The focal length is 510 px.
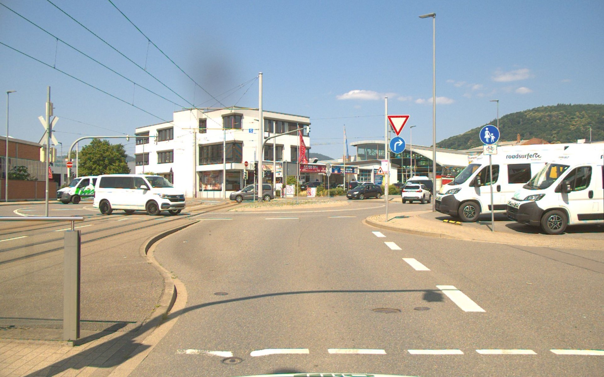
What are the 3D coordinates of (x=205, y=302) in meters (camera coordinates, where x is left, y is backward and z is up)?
(1.35, -6.76, -1.48)

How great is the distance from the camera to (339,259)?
10531 mm

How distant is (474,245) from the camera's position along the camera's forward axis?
13.0m

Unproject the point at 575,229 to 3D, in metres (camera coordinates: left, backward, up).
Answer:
(-8.47, -16.03, -1.34)

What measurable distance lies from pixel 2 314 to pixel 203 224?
45.3ft

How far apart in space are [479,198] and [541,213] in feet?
9.80

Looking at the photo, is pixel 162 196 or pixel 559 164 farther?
pixel 162 196

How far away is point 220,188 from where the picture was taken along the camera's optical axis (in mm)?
68937

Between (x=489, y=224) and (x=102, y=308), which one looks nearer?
(x=102, y=308)

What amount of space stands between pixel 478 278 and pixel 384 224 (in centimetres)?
961

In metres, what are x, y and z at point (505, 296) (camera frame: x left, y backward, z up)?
(-2.72, -6.99, -1.46)

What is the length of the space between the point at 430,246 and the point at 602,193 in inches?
252

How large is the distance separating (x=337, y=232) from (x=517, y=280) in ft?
28.3

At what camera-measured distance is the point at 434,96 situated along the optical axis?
24.5 m

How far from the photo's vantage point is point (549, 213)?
15404 millimetres

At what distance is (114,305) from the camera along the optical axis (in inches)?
237

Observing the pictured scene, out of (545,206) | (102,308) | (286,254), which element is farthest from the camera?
(545,206)

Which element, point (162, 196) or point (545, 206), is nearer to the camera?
point (545, 206)

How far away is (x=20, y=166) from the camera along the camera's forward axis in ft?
164

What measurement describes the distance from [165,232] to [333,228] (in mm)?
5724

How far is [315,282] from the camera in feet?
26.4

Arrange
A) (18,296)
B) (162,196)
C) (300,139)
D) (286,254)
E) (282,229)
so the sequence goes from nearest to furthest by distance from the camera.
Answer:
1. (18,296)
2. (286,254)
3. (282,229)
4. (162,196)
5. (300,139)

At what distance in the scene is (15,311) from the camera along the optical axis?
5727 millimetres
